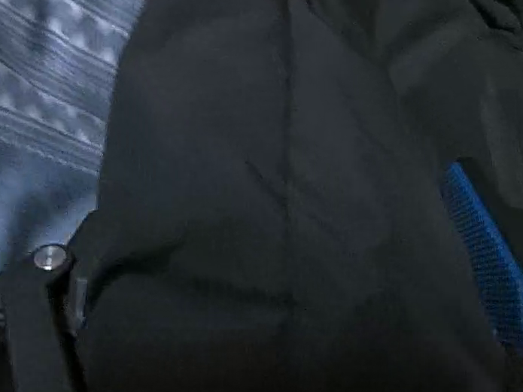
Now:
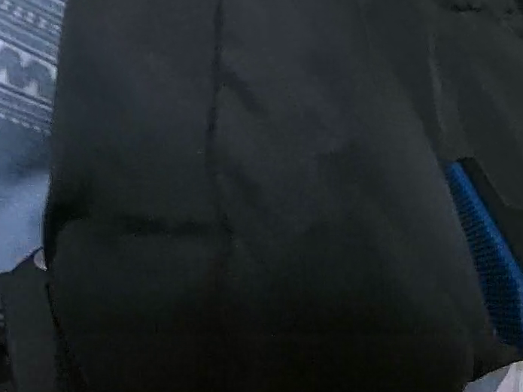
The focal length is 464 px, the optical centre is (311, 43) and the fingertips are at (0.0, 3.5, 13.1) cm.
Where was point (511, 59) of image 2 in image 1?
out of view
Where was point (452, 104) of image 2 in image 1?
[517, 142]
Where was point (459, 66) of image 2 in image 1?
[521, 105]
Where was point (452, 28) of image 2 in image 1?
[511, 69]
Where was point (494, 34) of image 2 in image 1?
out of view
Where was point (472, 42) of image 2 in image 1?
out of view
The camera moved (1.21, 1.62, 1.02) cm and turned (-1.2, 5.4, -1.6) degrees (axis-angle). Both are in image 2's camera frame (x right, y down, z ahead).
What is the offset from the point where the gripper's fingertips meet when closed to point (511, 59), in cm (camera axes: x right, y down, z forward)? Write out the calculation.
Match in image 1: out of view, so can't triangulate
Depth by eye ≈ 21.8 cm
Right of the camera ≈ 10.0 cm
Down from the camera ≈ 0.8 cm
Offset = (right, down, depth) − fingertips = (10.0, 0.8, 21.8) − (0.0, 3.5, 13.1) = (10.0, -2.7, 8.7) cm
Would the fingertips close on that exact spot? no
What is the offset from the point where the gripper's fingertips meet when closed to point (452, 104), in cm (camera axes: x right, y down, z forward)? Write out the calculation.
Match in image 1: (517, 142)
Lens distortion: too large to triangulate
Depth by eye ≈ 17.6 cm
Right of the camera ≈ 5.6 cm
Down from the camera ≈ 2.4 cm
Offset = (right, down, depth) − fingertips = (5.6, 2.4, 17.6) − (0.0, 3.5, 13.1) = (5.6, -1.1, 4.5) cm
Would the fingertips close on that exact spot? no
